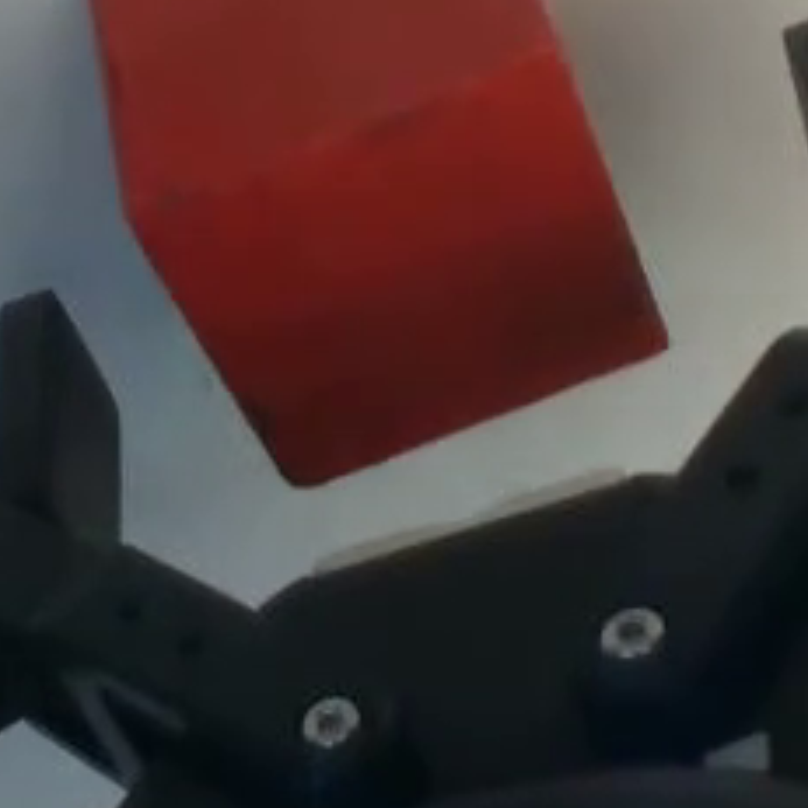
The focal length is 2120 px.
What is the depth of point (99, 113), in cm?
27.3
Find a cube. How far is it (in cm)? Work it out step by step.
Position in the image: (365, 148)
Opposite edges: (139, 240), (570, 72)
Size in pixels = sqrt((570 - 139)**2 + (240 - 72)**2) = 463 px
Real size ~ 4.8 cm
Depth = focal length * real size / size in pixels = 2120 * 4.8 / 463 = 22.0 cm
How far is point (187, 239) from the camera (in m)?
0.227
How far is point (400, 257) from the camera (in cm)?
23.1
